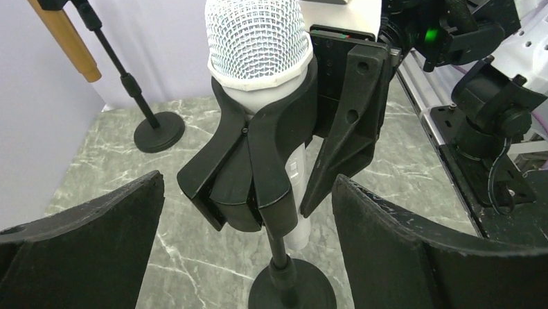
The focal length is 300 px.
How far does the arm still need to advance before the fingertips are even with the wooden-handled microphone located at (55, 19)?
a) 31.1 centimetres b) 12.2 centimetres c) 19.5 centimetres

a

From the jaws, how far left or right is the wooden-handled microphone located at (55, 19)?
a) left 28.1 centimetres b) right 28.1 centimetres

a

